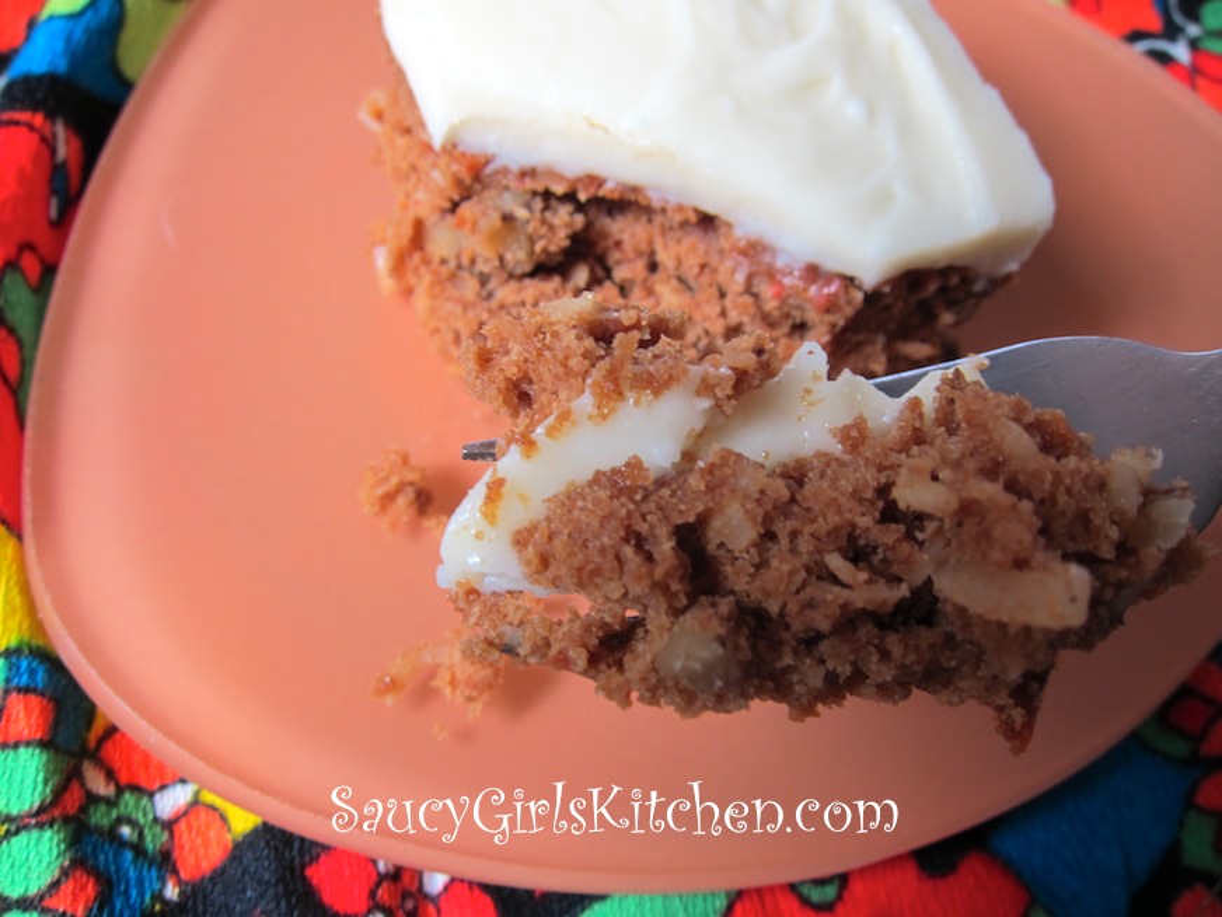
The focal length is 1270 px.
(1) Actual length of the carrot cake at (792, 527), please.
Solution: 49 millimeters
(2) The carrot cake at (792, 527) — how wide is it in reality?
Solution: 24 millimeters
(3) Please tell me how long the cream cheese frosting at (656, 445) is.
Solution: 40 millimeters
(4) how far is it the cream cheese frosting at (656, 445) to the carrot cake at (792, 527)
Solution: 11 millimeters
